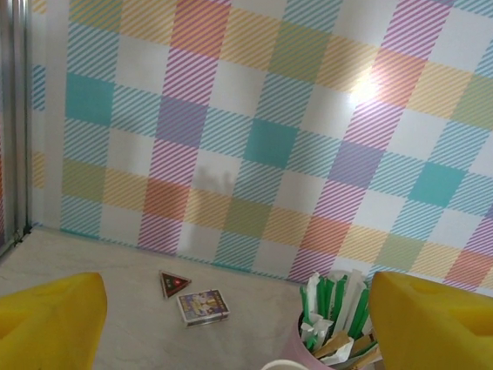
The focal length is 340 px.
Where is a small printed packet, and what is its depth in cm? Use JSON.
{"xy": [201, 306], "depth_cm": 62.4}
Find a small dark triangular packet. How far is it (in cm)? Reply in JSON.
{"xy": [173, 281], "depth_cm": 67.7}
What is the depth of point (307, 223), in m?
0.73
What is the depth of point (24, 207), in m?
0.72
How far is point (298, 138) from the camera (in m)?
0.65
